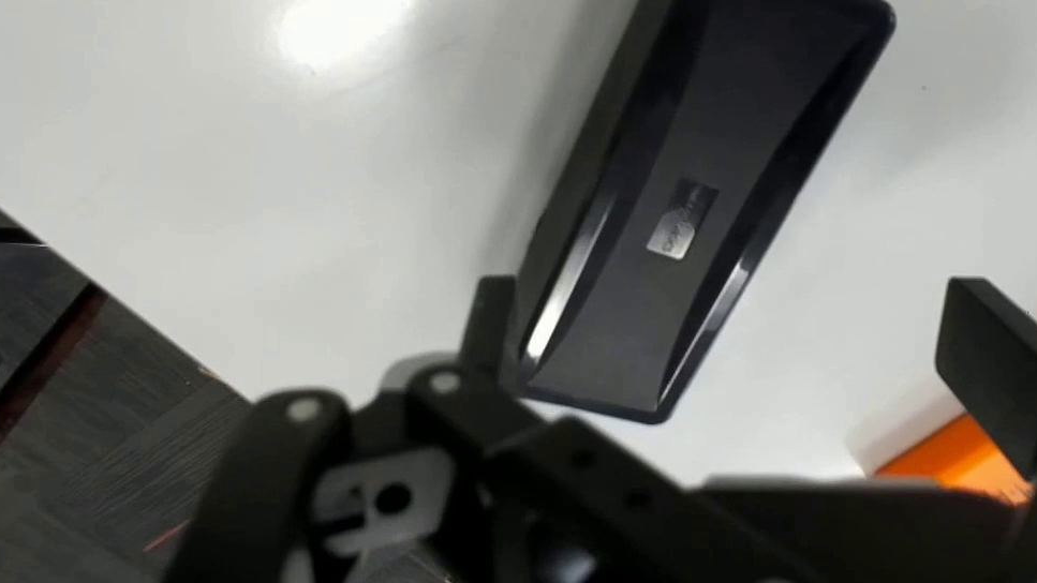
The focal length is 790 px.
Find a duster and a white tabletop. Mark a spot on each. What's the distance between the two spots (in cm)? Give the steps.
Duster: pixel (707, 161), depth ≈ 18.9 cm
White tabletop: pixel (219, 183), depth ≈ 19.9 cm
Offset in the image plane ≈ 12.2 cm
Depth offset = 19.9 − 18.9 = 1.0 cm
Straight-line distance = √(offset in the image plane² + depth offset²) = √(12.2² + 1.0²) = 12.2 cm
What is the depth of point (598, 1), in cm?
18.8
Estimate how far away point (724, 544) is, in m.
0.075
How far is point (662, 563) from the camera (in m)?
0.073
